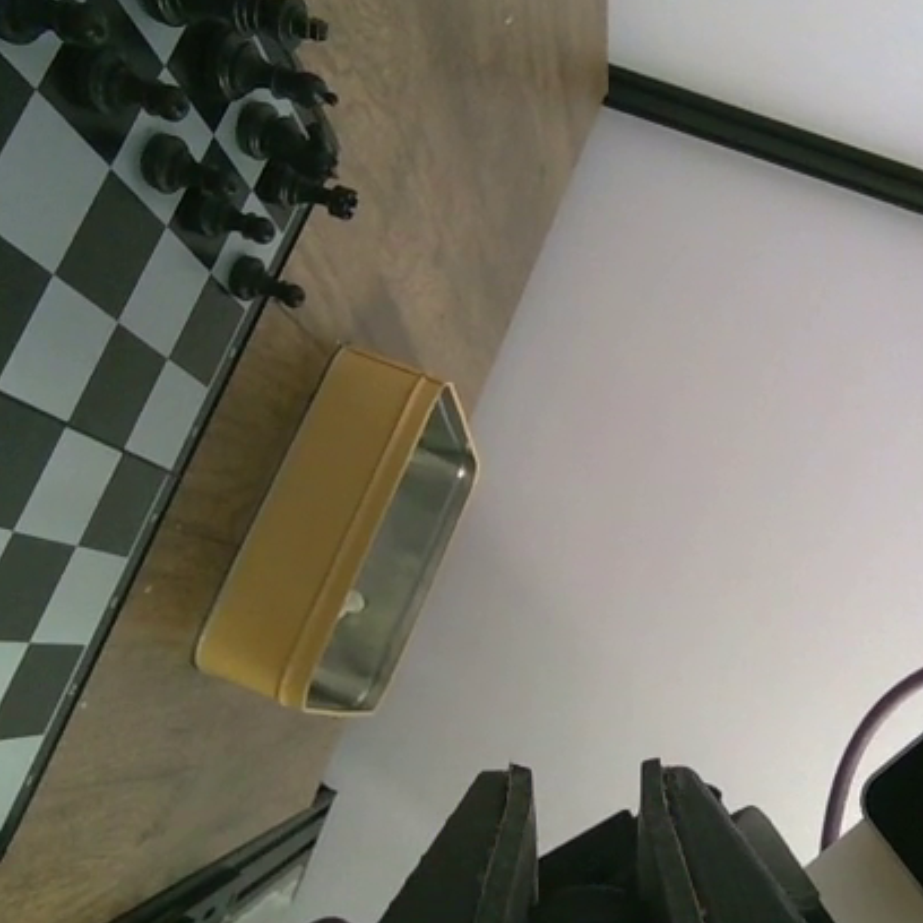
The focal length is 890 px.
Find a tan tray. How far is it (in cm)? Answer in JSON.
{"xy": [304, 555], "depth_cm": 42.7}
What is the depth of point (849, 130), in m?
0.837
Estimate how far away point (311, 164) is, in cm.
27.9
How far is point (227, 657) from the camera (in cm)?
41.8
